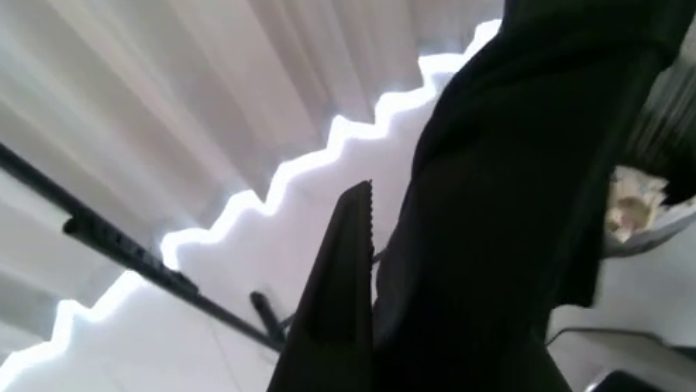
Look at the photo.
| deeper of pixel (426, 76) and pixel (390, 16) | Pixel (426, 76). |
| nearer the camera, pixel (316, 185) or pixel (27, 262) | Pixel (27, 262). |
| viewer distance to pixel (386, 213) | 125 cm. |
| farther from camera (pixel (157, 48) vs pixel (66, 347)) | Pixel (66, 347). |
